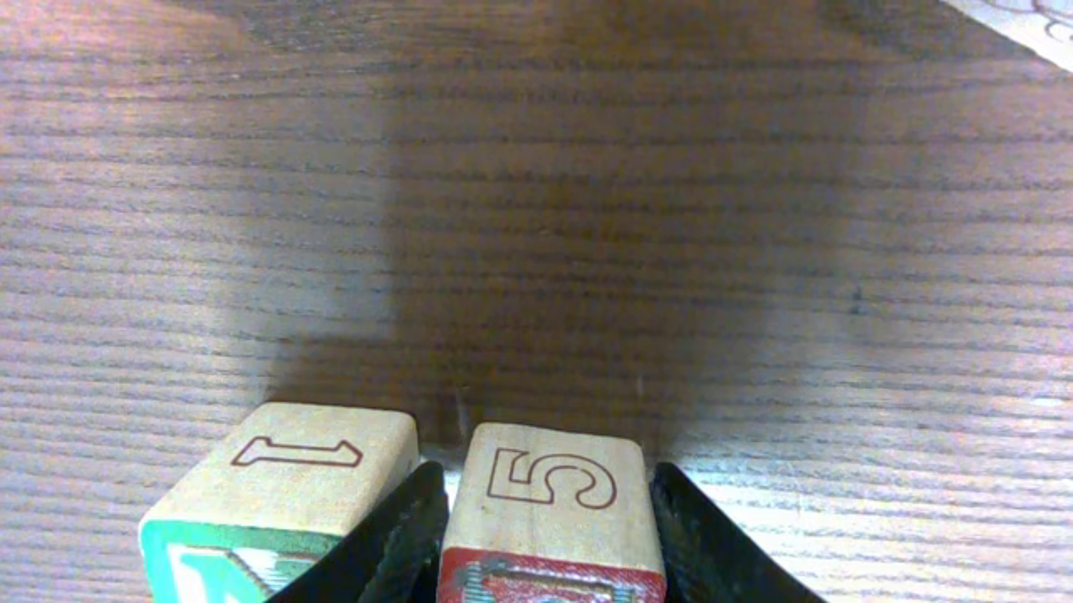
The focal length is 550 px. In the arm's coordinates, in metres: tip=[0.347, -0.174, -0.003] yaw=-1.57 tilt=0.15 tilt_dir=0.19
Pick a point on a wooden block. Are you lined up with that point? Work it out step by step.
Wooden block: at (550, 486)
Spot straight below the gripper: (536, 473)
Error right in the image ≈ 0.002 m
Error up in the image ≈ 0.008 m, ignoring height (the point only appears below the landing spot because of the viewpoint)
Image right, in the arm's axes = (cos(yaw), sin(yaw)) = (cos(-1.57), sin(-1.57)) = (0.001, -1.000)
Image up, in the arm's axes = (-sin(yaw), cos(yaw)) = (1.000, 0.001)
Move = error right × image right + error up × image up = 0.002 × (0.001, -1.000) + 0.008 × (1.000, 0.001) = (0.008, -0.002) m
Target = tip + move = (0.347, -0.174) + (0.008, -0.002) = (0.355, -0.176) m
Length of the move = √(0.008² + (-0.002)²) = 0.008 m
Lined up (within 0.02 m)? 0.008 < 0.02, so yes
